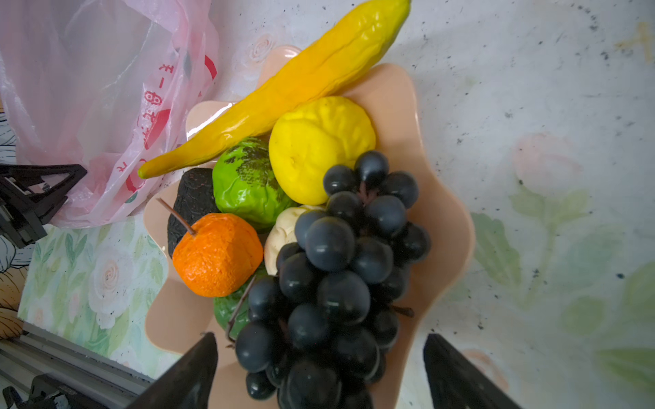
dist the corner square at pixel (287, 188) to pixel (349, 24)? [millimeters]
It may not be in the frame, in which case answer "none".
none
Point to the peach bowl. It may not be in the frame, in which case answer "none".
(442, 219)
